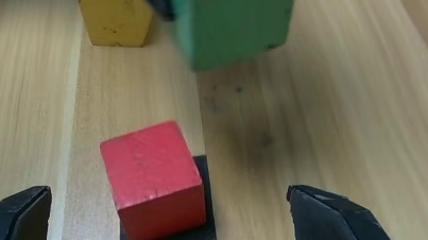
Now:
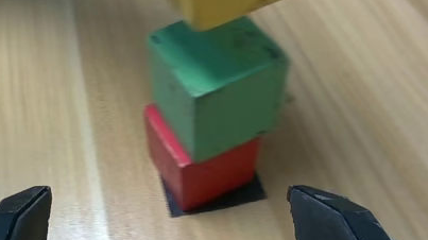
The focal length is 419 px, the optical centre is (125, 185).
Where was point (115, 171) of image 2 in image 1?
[81, 194]
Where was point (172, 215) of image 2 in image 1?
out of view
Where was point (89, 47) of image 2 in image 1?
[89, 64]
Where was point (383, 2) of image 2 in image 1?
[399, 41]
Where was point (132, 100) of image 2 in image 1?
[114, 123]
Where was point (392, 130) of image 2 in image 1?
[366, 186]
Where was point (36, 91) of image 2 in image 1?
[30, 105]
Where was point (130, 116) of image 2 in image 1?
hidden
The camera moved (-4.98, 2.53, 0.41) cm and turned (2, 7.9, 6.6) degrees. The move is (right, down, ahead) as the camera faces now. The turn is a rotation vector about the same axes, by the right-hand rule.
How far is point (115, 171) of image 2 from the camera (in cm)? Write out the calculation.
Same point in image 1: (81, 194)
Lens distortion: small
Without the rotation = (81, 194) rotated by (-2, -7.9, -6.6) degrees = (24, 218)
Disparity in x = 24 - 115 = -91 px
Pixels from centre = 24 - 125 = -101 px
Depth = (focal length · move right - pixels from centre · move ahead) / disparity = (419 · (-4.98) - (-101) · 0.41) / (-91) = (-2086.62 - (-41.41)) / (-91) = -2045.21 / (-91) = 22.5 cm
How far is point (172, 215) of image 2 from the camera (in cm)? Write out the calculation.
Same point in image 1: out of view, so can't triangulate
Estimated depth ≈ 20.7 cm
